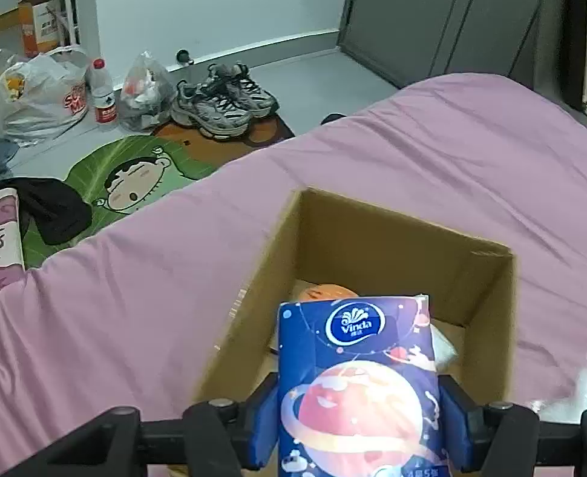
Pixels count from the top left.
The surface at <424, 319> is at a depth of thirteen centimetres.
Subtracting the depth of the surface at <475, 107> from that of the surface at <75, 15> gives sixty-four centimetres.
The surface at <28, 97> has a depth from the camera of one hundred six centimetres.
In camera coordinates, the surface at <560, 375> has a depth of thirty-one centimetres.
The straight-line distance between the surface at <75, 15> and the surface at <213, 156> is seventy-two centimetres.
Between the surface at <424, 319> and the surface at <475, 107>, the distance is fifty-three centimetres.
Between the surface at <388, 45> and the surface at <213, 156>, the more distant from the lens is the surface at <388, 45>.
